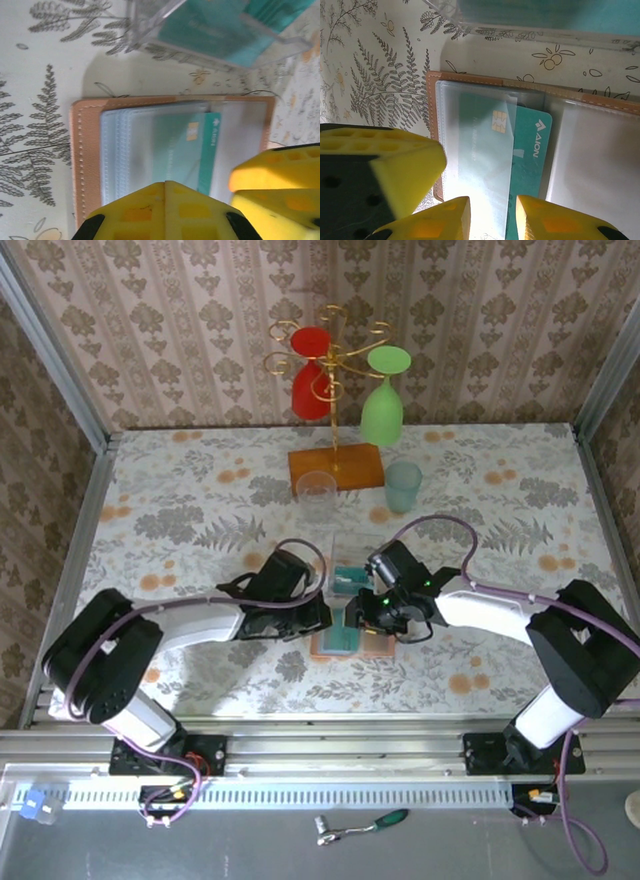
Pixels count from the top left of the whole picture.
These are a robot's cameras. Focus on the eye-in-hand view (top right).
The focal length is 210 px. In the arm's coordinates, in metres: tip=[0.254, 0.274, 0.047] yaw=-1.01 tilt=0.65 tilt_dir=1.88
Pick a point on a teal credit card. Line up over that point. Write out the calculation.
Teal credit card: pixel (529, 154)
Spot straight below the gripper: (516, 185)
Error right in the picture ≈ 0.007 m
Error up in the picture ≈ 0.019 m
Picture right, in the arm's axes = (cos(yaw), sin(yaw)) = (cos(-1.01), sin(-1.01)) = (0.532, -0.847)
Picture up, in the arm's axes = (-sin(yaw), cos(yaw)) = (0.847, 0.532)
Move = error right × picture right + error up × picture up = 0.007 × (0.532, -0.847) + 0.019 × (0.847, 0.532) = (0.020, 0.004) m
New position = tip + move = (0.254, 0.274) + (0.020, 0.004) = (0.274, 0.278) m
Length of the move = √(0.020² + 0.004²) = 0.02040 m
Lined up before the move (within 0.02 m)? 0.02040 ≥ 0.02, so no
